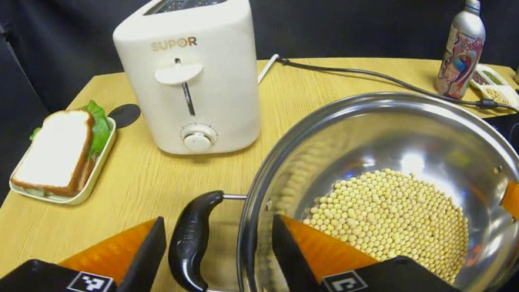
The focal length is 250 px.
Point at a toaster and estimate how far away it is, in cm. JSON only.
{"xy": [189, 68], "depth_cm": 18.5}
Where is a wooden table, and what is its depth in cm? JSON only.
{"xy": [133, 183], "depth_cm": 24.4}
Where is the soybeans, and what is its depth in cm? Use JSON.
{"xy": [391, 222], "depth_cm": 15.0}
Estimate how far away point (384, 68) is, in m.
0.368
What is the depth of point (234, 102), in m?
0.220
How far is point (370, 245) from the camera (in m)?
0.141
